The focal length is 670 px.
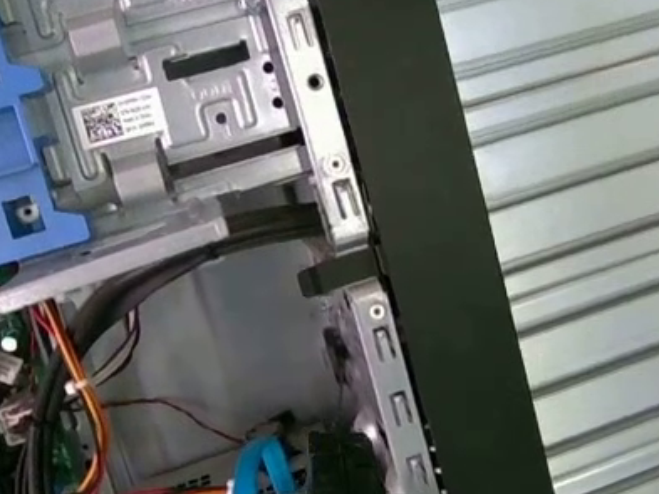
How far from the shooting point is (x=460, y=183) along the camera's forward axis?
0.666ft

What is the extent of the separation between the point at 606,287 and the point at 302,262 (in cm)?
19.2

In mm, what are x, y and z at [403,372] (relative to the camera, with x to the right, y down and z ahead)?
(23, 39, 213)

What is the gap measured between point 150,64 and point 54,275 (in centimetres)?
6.9

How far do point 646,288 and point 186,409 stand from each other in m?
0.290

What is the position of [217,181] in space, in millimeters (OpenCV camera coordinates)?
(-34, -20, 201)

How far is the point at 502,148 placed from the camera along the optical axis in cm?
39.1

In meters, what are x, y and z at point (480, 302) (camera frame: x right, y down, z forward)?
(0.047, 0.017, 0.210)

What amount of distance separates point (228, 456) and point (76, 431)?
8.3cm

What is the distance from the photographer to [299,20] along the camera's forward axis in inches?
7.52

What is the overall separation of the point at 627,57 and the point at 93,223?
0.342m

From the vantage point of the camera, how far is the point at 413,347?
209 mm

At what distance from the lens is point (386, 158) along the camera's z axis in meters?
0.198

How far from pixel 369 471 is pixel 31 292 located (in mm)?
90

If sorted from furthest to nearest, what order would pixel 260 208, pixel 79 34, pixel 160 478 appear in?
pixel 160 478
pixel 260 208
pixel 79 34

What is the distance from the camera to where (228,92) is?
0.197 m

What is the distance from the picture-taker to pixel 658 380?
43.4cm

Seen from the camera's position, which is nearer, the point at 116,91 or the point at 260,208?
the point at 116,91

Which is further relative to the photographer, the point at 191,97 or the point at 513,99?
the point at 513,99

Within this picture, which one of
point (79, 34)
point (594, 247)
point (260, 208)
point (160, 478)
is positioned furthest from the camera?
point (594, 247)

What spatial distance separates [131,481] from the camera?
375mm

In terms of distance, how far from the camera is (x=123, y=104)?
0.190m

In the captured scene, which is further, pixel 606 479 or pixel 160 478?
pixel 606 479
